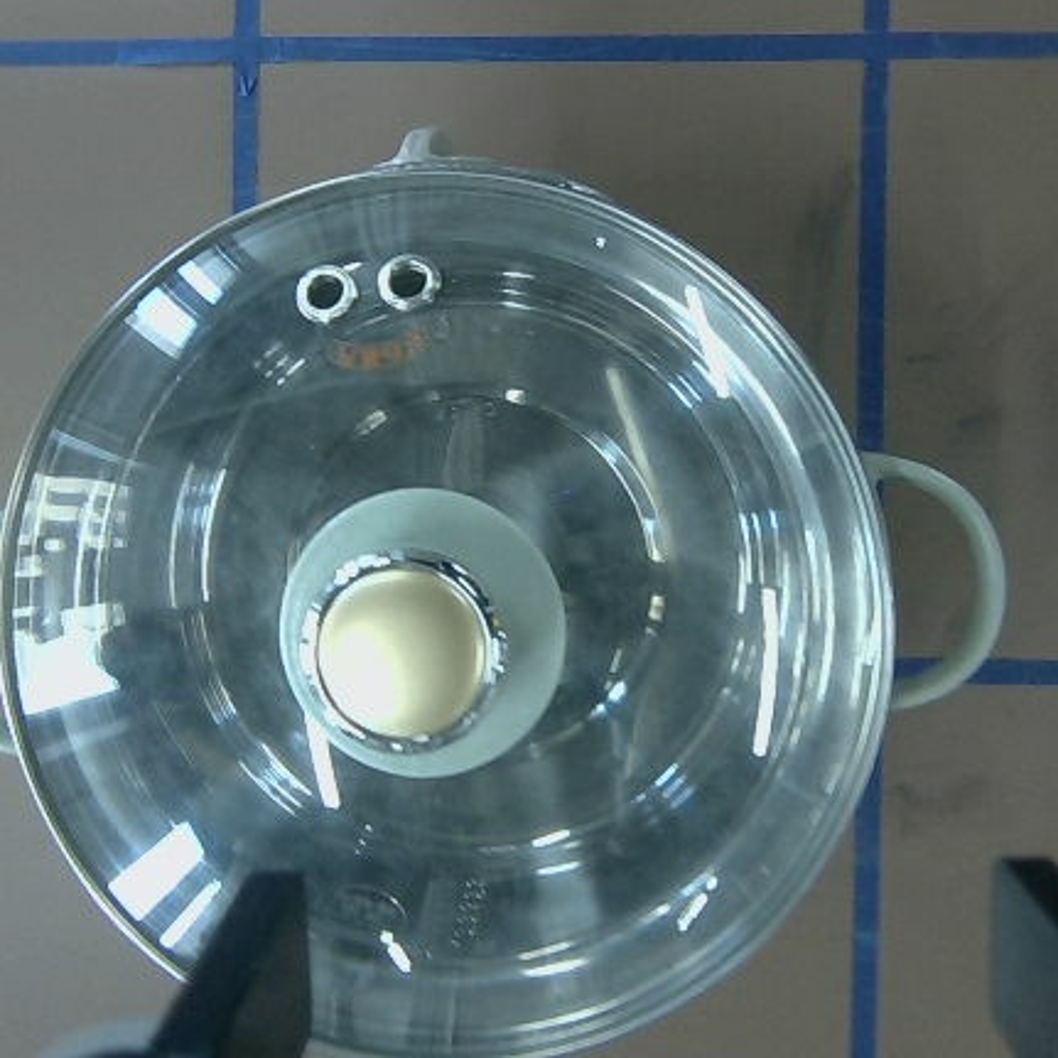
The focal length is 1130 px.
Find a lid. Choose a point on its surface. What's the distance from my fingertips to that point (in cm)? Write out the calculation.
Where the fingertips would meet: at (641, 887), depth ≈ 16.0 cm
Lid: at (443, 580), depth ≈ 24.9 cm
Ahead = object depth − fingertip depth = 24.9 − 16.0 = 8.9 cm
Right of the fingertips ≈ -3.7 cm
Down from the fingertips ≈ -3.4 cm
Distance = √(ahead² + right² + down²) = √(8.9² + (-3.7)² + (-3.4)²) = 10.2 cm
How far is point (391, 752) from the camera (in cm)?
25.3
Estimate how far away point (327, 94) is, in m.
0.440
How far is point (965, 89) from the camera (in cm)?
43.0
